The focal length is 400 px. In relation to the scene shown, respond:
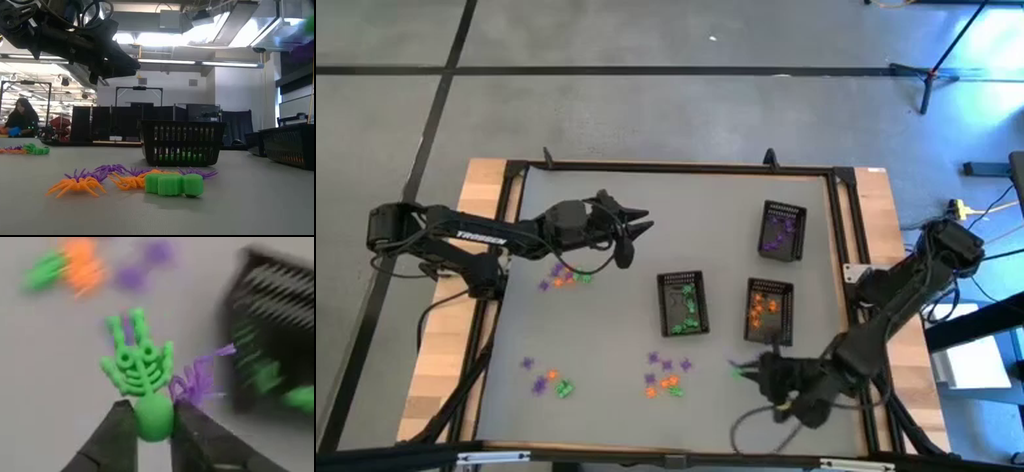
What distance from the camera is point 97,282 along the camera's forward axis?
0.891ft

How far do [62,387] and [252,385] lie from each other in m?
0.119

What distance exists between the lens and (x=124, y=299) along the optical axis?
0.905ft

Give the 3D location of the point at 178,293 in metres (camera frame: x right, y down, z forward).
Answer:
(0.014, -0.045, 0.300)

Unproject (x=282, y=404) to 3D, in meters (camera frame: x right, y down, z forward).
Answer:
(0.076, 0.031, 0.256)

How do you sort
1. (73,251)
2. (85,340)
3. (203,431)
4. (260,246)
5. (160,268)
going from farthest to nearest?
(260,246)
(160,268)
(73,251)
(85,340)
(203,431)

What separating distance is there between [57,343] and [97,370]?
29mm

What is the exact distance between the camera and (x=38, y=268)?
0.251m

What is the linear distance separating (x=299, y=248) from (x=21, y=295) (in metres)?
0.264

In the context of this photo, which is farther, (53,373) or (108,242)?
(108,242)

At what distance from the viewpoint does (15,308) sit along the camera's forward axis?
0.238m

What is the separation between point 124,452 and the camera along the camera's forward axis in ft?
0.244

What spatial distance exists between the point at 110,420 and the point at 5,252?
0.199m

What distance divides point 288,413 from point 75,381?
139 millimetres

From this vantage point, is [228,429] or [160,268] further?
[160,268]

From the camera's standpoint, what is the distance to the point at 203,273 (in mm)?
320

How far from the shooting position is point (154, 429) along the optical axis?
101mm

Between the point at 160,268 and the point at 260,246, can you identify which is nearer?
the point at 160,268

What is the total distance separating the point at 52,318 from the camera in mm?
246

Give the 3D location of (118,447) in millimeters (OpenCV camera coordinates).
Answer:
(-8, 18, 77)

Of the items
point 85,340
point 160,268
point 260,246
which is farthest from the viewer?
point 260,246

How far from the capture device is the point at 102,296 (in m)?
0.269

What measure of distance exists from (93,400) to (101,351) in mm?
33
